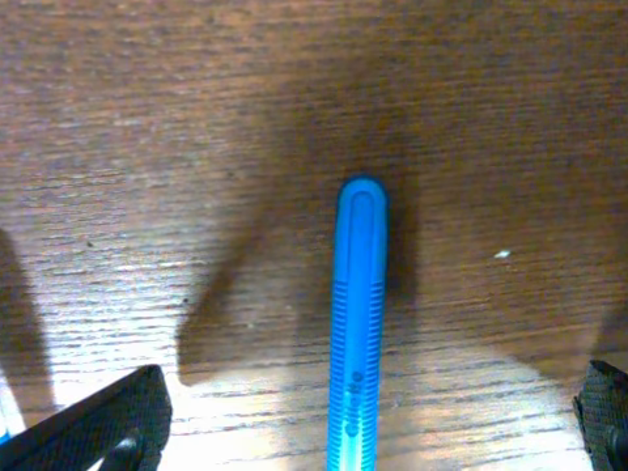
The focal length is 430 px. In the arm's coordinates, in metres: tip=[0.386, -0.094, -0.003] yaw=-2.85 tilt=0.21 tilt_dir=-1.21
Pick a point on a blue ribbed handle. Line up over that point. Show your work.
Blue ribbed handle: at (360, 314)
Going straight down, the gripper lands at: (374, 386)
Error right in the image ≈ -0.002 m
Error up in the image ≈ 0.020 m
Image right, in the arm's axes = (cos(yaw), sin(yaw)) = (cos(-2.85), sin(-2.85)) = (-0.958, -0.287)
Image up, in the arm's axes = (-sin(yaw), cos(yaw)) = (0.287, -0.958)
Move = error right * image right + error up * image up = -0.002 * (-0.958, -0.287) + 0.020 * (0.287, -0.958) = (0.008, -0.019) m
Target = tip + move = (0.386, -0.094) + (0.008, -0.019) = (0.394, -0.113) m
Length of the move = sqrt(0.008^2 + (-0.019)^2) = 0.021 m
Lined up before moving (within 0.02 m)? 0.021 >= 0.02, so no
